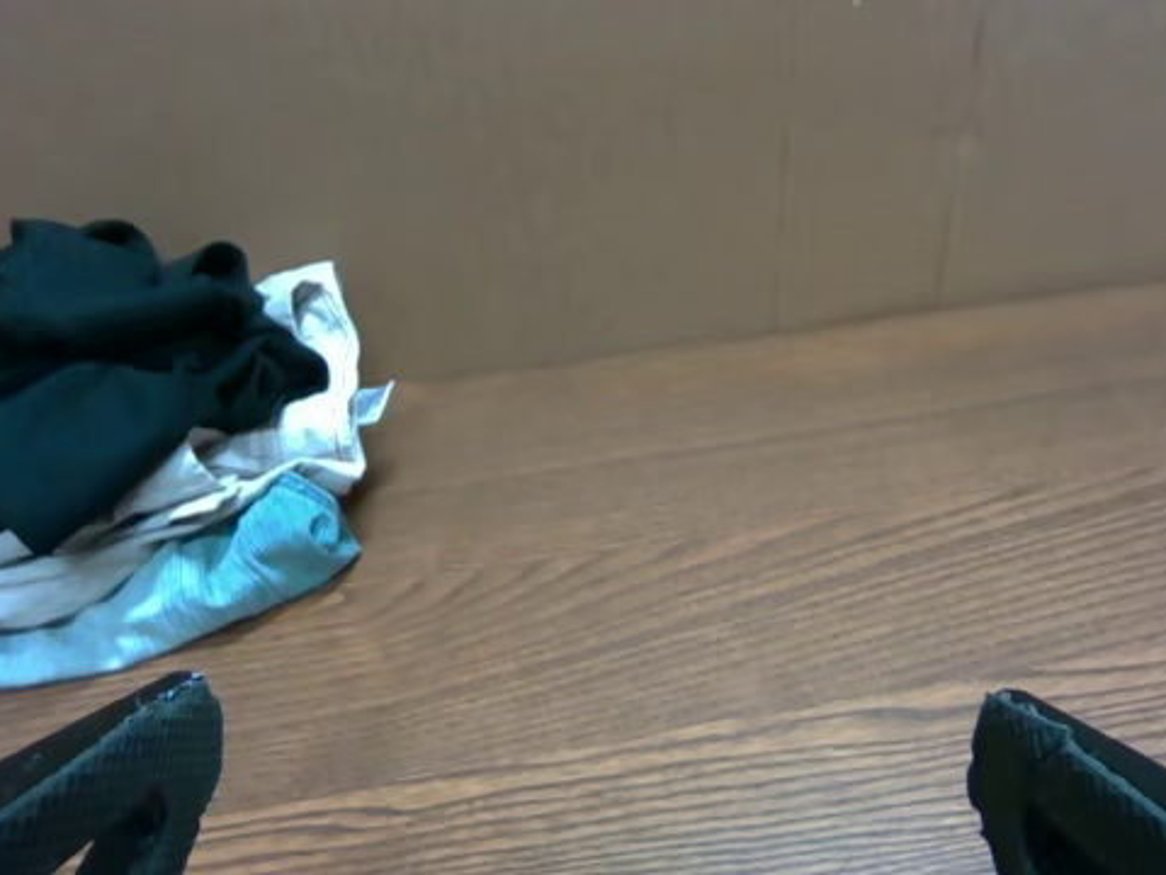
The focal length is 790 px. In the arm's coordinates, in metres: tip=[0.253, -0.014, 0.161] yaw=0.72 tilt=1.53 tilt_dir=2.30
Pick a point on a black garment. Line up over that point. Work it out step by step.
Black garment: pixel (52, 351)
Where the gripper would land: below the picture
Offset right in the picture ≈ -0.250 m
Offset up in the picture ≈ 0.255 m
Picture right, in the arm's axes = (cos(yaw), sin(yaw)) = (cos(0.72), sin(0.72)) = (0.752, 0.659)
Picture up, in the arm's axes = (-sin(yaw), cos(yaw)) = (-0.659, 0.752)
Move = offset right × picture right + offset up × picture up = -0.250 × (0.752, 0.659) + 0.255 × (-0.659, 0.752) = (-0.356, 0.027) m
New position = tip + move = (0.253, -0.014) + (-0.356, 0.027) = (-0.103, 0.013) m
Distance to move = √((-0.356)² + 0.027²) = 0.357 m
Lined up already (within 0.02 m)? 0.357 ≥ 0.02, so no
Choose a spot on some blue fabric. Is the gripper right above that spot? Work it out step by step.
Blue fabric: pixel (219, 574)
Where the gripper would land: below the picture
Offset right in the picture ≈ -0.187 m
Offset up in the picture ≈ 0.219 m
Picture right, in the arm's axes = (cos(yaw), sin(yaw)) = (cos(0.72), sin(0.72)) = (0.752, 0.659)
Picture up, in the arm's axes = (-sin(yaw), cos(yaw)) = (-0.659, 0.752)
Move = offset right × picture right + offset up × picture up = -0.187 × (0.752, 0.659) + 0.219 × (-0.659, 0.752) = (-0.285, 0.041) m
New position = tip + move = (0.253, -0.014) + (-0.285, 0.041) = (-0.032, 0.027) m
Distance to move = √((-0.285)² + 0.041²) = 0.288 m
Lined up (within 0.02 m)? 0.288 ≥ 0.02, so no
